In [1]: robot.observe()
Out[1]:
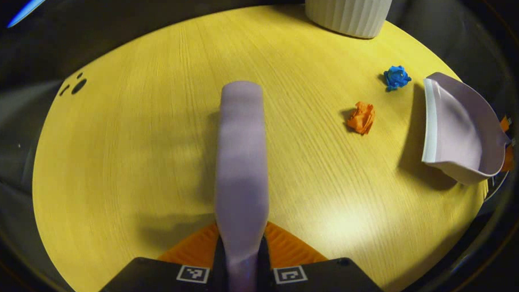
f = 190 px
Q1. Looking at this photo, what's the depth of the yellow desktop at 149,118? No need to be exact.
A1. roughly 8 inches

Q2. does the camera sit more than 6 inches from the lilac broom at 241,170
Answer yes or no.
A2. no

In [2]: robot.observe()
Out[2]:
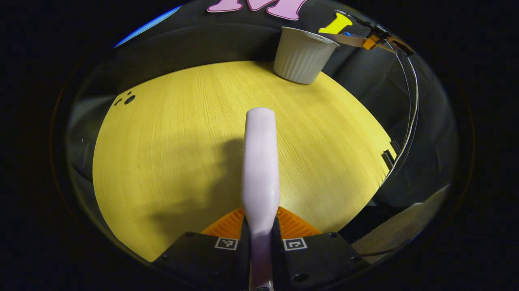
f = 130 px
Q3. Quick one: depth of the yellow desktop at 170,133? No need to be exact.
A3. roughly 9 inches

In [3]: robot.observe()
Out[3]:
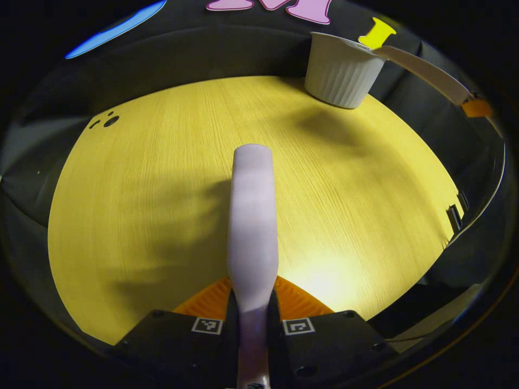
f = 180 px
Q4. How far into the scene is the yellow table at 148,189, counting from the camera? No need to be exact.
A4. roughly 8 inches

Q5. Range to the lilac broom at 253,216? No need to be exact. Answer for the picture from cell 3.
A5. roughly 4 inches

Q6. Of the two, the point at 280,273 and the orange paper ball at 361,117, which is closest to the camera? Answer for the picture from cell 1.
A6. the point at 280,273

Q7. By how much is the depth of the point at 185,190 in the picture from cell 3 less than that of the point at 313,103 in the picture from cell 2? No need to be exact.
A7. 5 inches

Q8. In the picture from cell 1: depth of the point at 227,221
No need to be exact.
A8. roughly 4 inches

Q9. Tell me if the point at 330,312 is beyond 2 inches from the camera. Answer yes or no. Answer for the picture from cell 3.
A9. yes

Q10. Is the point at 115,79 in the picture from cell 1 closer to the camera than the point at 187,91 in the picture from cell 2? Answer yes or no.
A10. yes

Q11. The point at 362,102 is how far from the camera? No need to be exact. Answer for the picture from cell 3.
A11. roughly 16 inches

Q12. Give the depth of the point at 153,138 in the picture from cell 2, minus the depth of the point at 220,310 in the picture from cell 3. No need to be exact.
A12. 5 inches

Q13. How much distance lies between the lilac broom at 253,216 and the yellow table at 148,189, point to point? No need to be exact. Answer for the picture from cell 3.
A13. roughly 7 inches

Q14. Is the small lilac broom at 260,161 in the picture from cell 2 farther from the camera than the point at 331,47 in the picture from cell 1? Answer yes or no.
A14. no

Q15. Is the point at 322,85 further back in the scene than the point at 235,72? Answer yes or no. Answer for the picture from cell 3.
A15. no

